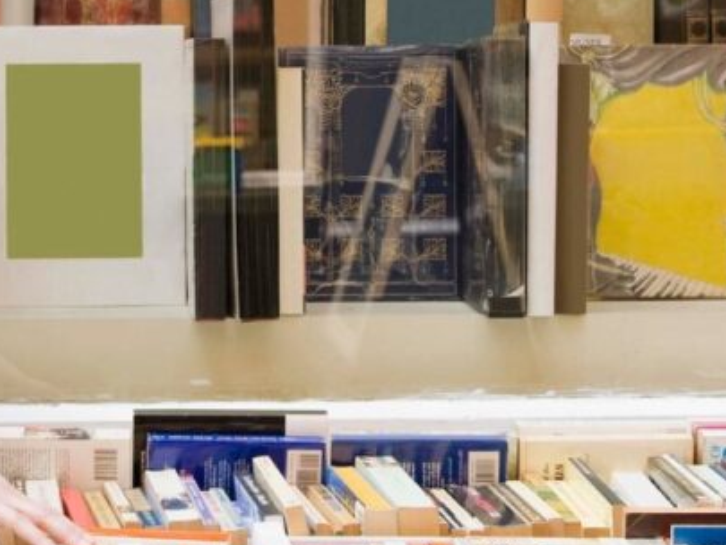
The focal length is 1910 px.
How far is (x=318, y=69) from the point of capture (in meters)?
2.96

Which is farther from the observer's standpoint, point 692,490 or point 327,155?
point 327,155

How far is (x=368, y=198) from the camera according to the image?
3.00m

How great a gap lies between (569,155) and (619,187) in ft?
0.32

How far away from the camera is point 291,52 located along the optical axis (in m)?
2.96

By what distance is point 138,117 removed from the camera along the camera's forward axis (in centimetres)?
293

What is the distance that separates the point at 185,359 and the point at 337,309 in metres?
0.25

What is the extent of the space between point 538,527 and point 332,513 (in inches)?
9.8

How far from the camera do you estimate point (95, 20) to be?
9.62 ft

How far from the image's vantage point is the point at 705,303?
3.10 m

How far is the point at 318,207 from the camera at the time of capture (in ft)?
9.82

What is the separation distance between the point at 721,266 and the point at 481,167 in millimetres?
420

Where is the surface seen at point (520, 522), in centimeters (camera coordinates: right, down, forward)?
(19, 30, 237)

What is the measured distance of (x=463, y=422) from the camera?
2735 mm

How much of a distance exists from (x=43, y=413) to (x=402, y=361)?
570mm

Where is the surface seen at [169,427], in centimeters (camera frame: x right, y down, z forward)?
(-26, 21, 255)

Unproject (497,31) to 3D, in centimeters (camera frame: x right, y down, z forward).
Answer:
(21, -38, 300)

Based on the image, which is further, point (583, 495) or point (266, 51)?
point (266, 51)

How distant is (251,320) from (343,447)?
0.44m

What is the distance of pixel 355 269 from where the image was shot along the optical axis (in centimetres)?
302

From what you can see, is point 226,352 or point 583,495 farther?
point 226,352
